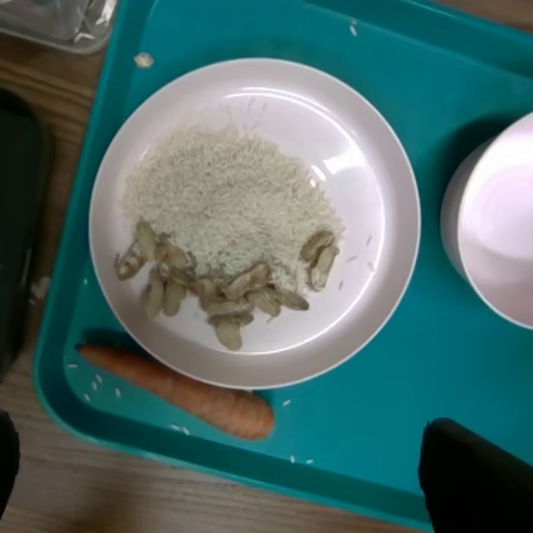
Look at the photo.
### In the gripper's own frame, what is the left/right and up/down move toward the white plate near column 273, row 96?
Right 30 mm, up 40 mm

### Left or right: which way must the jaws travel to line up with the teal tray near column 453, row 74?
Right

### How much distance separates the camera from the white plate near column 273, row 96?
270 mm

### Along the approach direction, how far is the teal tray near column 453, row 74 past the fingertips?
225 mm

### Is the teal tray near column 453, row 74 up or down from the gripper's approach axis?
Up

